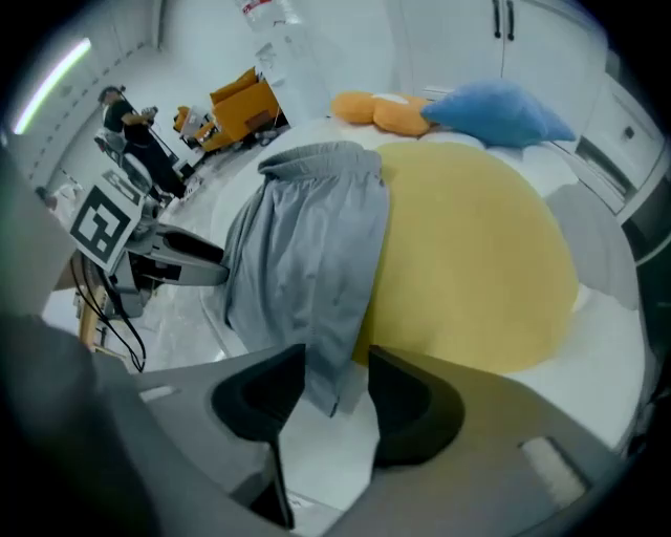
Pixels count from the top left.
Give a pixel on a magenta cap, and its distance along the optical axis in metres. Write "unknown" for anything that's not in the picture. unknown
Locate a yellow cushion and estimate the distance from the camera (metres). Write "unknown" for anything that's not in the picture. x=471, y=252, 0.102 metres
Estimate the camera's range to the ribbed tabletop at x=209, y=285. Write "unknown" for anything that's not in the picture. unknown
